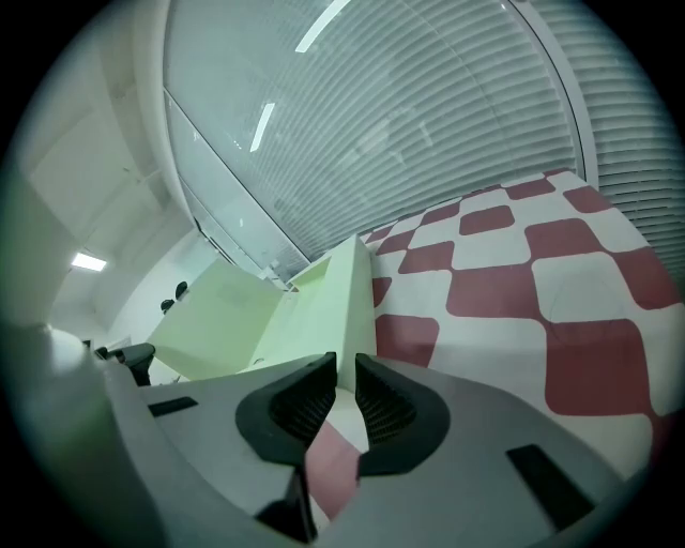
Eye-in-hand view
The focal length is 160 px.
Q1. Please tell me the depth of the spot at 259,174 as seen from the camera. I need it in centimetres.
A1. 61.6 cm or so.

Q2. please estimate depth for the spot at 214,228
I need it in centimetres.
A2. Looks like 176.1 cm.

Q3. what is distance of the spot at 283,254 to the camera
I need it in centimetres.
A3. Estimated at 108.4 cm.

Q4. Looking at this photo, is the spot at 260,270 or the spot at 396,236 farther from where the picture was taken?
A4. Farther: the spot at 260,270

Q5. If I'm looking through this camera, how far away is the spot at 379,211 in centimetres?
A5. Somewhere near 47.6 cm.

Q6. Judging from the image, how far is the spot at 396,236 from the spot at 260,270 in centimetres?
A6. Straight line: 183.9 cm.

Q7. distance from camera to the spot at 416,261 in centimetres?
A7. Estimated at 24.2 cm.

